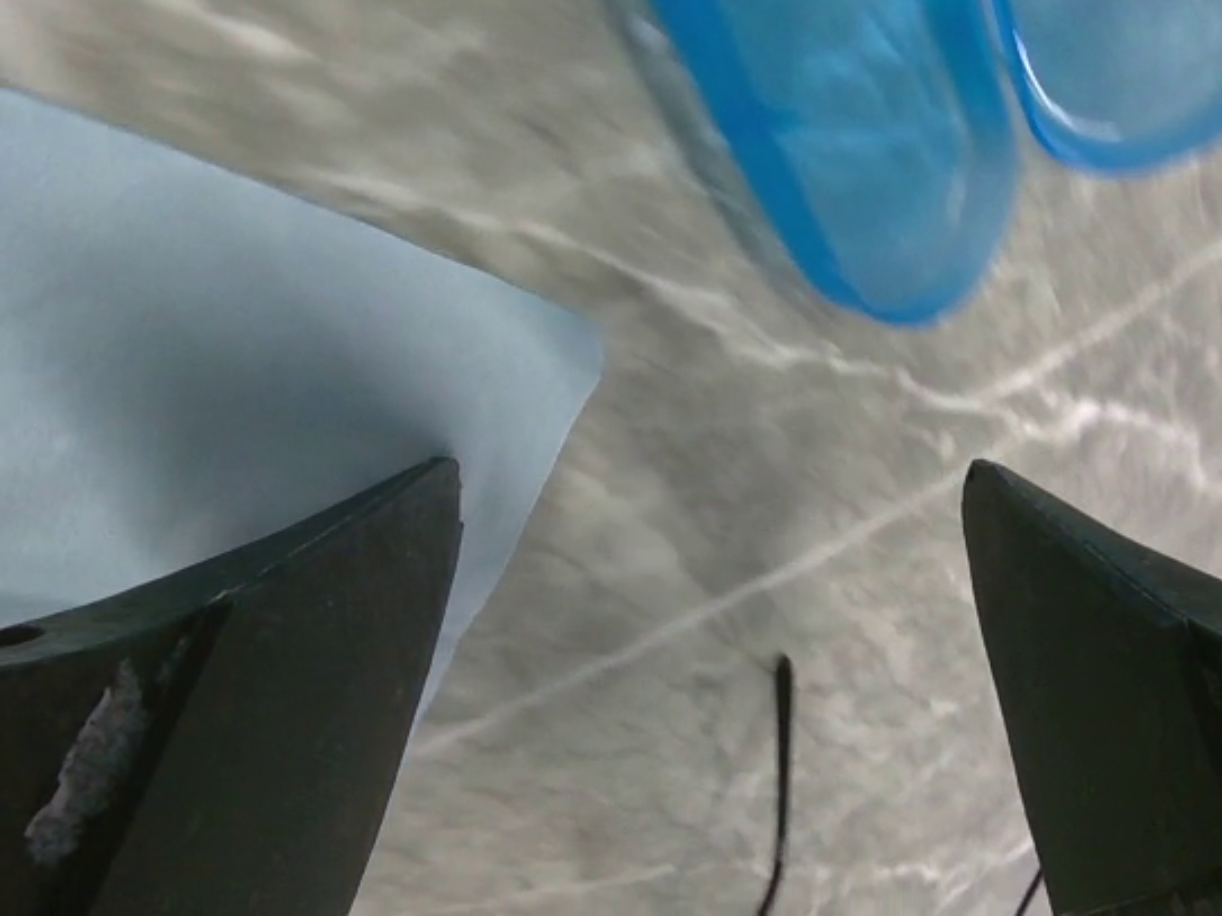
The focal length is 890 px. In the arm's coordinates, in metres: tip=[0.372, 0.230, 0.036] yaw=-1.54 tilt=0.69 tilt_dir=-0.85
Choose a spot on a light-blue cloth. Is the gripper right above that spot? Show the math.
Light-blue cloth: at (228, 354)
Where the gripper would land: (636, 416)
Error right in the picture ≈ -0.063 m
Error up in the picture ≈ 0.030 m
Picture right, in the arm's axes = (cos(yaw), sin(yaw)) = (cos(-1.54), sin(-1.54)) = (0.031, -1.000)
Picture up, in the arm's axes = (-sin(yaw), cos(yaw)) = (1.000, 0.031)
Move = error right × picture right + error up × picture up = -0.063 × (0.031, -1.000) + 0.030 × (1.000, 0.031) = (0.028, 0.064) m
New position = tip + move = (0.372, 0.230) + (0.028, 0.064) = (0.400, 0.294) m
Distance to move = √(0.028² + 0.064²) = 0.070 m
Lined up (within 0.02 m)? 0.070 ≥ 0.02, so no
